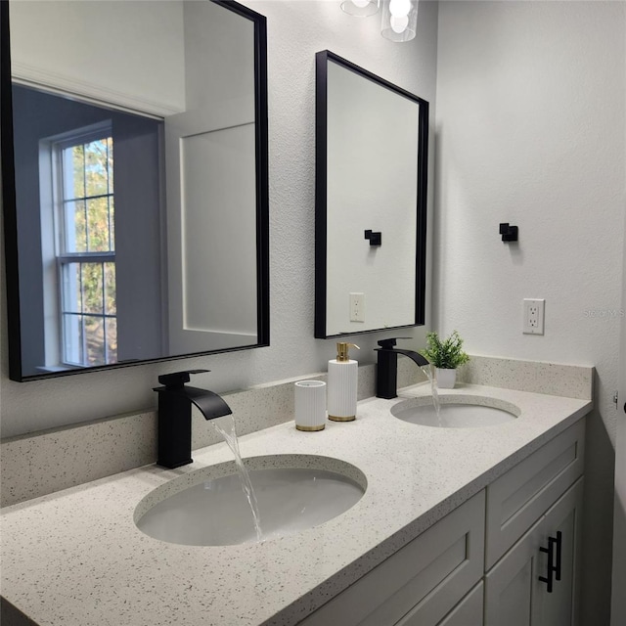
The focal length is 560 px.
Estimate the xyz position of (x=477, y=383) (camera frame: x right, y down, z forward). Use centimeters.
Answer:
(58, 25, 197)

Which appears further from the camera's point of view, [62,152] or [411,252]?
[411,252]

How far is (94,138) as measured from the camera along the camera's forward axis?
1.03 metres

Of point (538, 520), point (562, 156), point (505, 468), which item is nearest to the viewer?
point (505, 468)

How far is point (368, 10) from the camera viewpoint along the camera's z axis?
1.57 m

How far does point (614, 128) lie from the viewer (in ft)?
5.49

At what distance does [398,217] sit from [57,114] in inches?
46.0

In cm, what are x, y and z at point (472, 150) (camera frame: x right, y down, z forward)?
(56, -57, 197)

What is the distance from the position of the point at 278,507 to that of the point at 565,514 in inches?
37.5

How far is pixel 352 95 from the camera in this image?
1.66 meters

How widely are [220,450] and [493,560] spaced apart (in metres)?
0.62

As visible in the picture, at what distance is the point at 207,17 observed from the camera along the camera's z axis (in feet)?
4.06

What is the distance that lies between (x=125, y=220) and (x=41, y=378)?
1.09 feet

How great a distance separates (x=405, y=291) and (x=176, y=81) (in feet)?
3.43

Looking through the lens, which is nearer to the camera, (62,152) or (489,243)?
(62,152)

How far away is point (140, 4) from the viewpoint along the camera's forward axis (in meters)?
1.10

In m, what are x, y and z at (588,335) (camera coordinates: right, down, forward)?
(0.86, 0.07, 1.75)

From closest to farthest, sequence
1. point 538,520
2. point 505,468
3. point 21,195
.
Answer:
point 21,195, point 505,468, point 538,520

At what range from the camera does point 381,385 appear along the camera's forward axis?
1729 mm

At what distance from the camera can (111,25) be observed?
105 cm

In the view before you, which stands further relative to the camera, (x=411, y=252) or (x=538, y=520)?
(x=411, y=252)

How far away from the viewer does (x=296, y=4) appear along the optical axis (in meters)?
1.48

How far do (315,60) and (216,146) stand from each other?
474 mm
